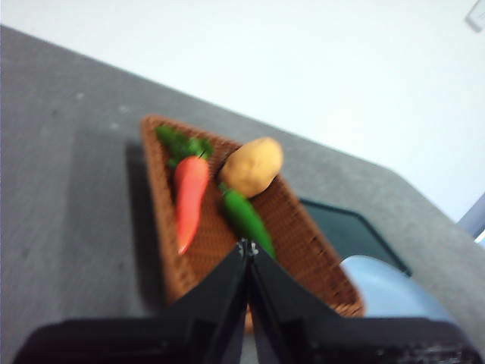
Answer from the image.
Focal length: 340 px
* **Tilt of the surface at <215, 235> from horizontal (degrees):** 1
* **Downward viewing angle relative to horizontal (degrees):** 25
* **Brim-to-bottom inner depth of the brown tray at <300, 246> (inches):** 2.1
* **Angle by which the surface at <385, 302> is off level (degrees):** 3
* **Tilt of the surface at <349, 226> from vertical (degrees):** 90
